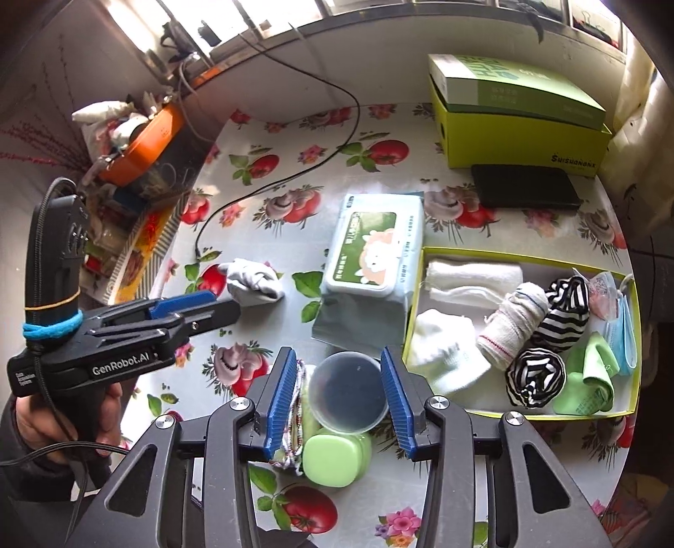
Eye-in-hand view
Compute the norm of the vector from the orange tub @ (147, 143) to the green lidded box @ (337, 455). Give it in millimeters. approximately 658 mm
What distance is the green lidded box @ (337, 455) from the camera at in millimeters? approximately 178 mm
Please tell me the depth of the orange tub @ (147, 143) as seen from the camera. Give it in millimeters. approximately 397 mm
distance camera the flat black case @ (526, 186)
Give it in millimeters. approximately 261 mm
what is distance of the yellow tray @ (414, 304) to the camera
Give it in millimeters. approximately 236 mm
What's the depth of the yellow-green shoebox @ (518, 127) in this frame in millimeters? approximately 220 mm
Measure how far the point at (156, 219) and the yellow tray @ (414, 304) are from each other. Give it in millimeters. approximately 667 mm
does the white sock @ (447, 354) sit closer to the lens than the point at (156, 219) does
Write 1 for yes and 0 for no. 1
